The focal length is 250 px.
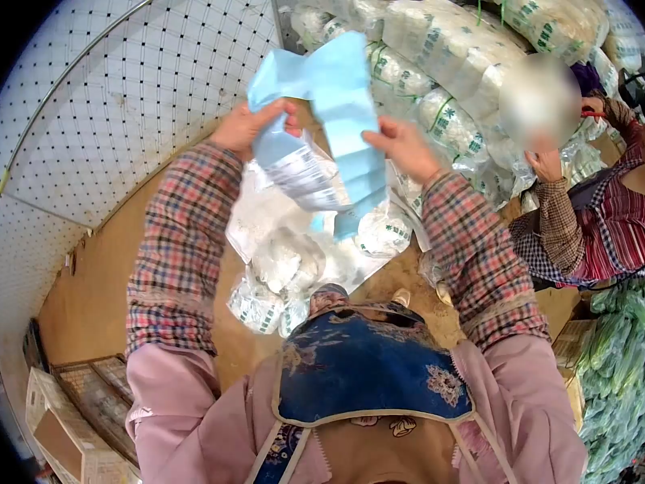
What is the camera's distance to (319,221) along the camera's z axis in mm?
1237

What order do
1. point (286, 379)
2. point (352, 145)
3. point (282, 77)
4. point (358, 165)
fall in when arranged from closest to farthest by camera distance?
point (286, 379) < point (282, 77) < point (352, 145) < point (358, 165)

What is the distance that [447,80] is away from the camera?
1.603ft

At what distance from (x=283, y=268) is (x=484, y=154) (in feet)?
2.965

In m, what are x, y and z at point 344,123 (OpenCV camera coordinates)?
(0.027, -0.159, 0.306)

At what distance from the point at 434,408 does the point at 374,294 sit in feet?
3.410

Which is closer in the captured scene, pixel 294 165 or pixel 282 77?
pixel 282 77

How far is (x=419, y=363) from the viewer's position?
0.760 feet

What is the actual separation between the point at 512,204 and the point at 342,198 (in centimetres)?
145.2

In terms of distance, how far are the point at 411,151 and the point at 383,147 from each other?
0.044 m

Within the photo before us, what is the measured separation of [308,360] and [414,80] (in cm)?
74.7

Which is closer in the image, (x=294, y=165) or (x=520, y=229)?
(x=294, y=165)

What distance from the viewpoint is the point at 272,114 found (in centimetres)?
26.7

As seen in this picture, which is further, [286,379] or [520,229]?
[520,229]

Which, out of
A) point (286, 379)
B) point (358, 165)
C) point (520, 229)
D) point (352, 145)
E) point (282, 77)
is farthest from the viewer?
point (520, 229)

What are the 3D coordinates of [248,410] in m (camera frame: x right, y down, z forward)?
(-0.070, 0.151, 0.181)

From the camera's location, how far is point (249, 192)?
123.4cm

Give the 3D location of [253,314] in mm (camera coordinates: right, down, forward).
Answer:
(-323, 330, 1078)

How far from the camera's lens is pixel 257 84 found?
0.824ft

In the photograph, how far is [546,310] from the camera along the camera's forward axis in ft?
3.660

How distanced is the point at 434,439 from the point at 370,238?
1.047m

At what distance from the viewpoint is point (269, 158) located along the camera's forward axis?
0.319 m

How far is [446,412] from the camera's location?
0.165 m
